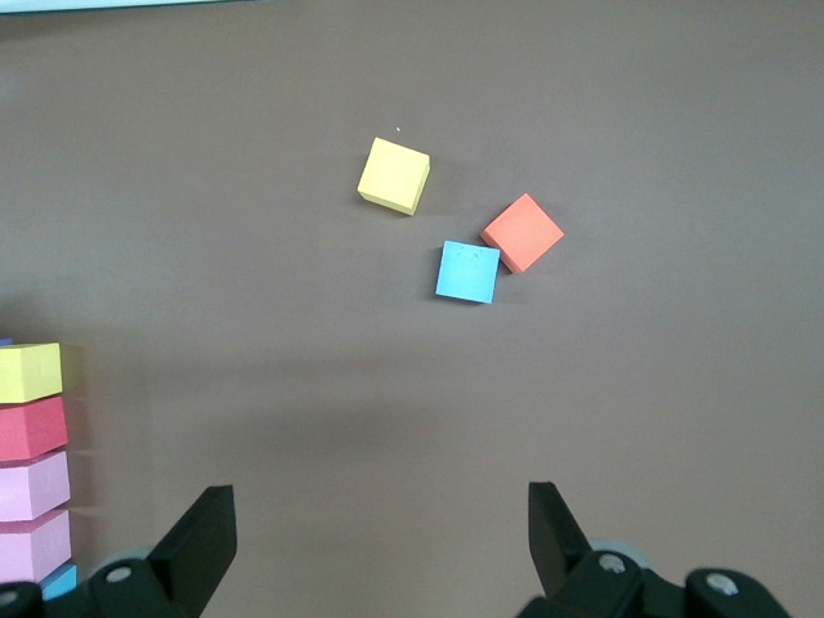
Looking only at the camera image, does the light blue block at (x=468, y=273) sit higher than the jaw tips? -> Yes.
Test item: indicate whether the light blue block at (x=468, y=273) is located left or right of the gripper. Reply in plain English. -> In the photo, the light blue block at (x=468, y=273) is found to the right of the gripper.
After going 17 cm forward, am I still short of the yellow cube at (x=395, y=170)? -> Yes
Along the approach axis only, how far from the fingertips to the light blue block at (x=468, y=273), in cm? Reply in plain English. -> The forward distance from the fingertips along the tool axis to the light blue block at (x=468, y=273) is 38.3 cm.
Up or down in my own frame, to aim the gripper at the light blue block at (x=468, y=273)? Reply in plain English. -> For pointing at the light blue block at (x=468, y=273), the required vertical shift in the gripper's frame is up.
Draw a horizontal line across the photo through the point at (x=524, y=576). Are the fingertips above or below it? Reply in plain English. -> In the photo, the fingertips are above the point at (x=524, y=576).
